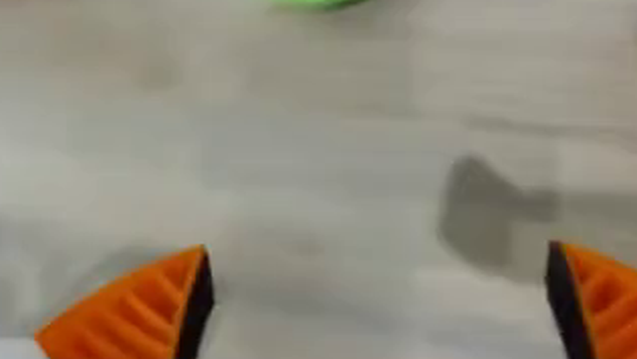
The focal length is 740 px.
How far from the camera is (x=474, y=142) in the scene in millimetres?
362

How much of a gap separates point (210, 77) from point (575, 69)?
0.196 m

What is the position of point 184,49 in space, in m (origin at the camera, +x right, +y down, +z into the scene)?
(-0.075, -0.073, 0.425)

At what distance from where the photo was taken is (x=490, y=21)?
0.352 metres

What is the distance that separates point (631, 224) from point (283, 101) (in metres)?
0.189

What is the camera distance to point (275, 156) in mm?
408

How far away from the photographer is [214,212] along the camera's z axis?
1.406ft

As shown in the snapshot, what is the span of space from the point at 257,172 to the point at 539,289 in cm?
16.5

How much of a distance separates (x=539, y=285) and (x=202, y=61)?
21.9 cm

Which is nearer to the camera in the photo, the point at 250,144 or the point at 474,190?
the point at 474,190

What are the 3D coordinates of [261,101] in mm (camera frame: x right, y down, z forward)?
(-31, -42, 408)

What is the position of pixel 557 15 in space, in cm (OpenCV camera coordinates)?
(11.0, -7.6, 33.9)

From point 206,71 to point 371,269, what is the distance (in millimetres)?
144

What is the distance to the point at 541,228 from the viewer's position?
1.158 ft

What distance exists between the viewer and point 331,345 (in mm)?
408

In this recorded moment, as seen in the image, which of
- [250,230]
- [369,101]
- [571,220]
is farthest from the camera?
[250,230]

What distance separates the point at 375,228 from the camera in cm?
38.9

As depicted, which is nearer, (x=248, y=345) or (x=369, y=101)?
(x=369, y=101)

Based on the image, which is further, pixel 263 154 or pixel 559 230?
pixel 263 154

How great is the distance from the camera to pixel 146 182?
44.6cm

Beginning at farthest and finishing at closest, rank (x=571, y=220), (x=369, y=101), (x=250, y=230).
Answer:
(x=250, y=230)
(x=369, y=101)
(x=571, y=220)

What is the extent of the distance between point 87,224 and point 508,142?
10.48 inches

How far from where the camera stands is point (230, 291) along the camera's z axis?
16.97 inches
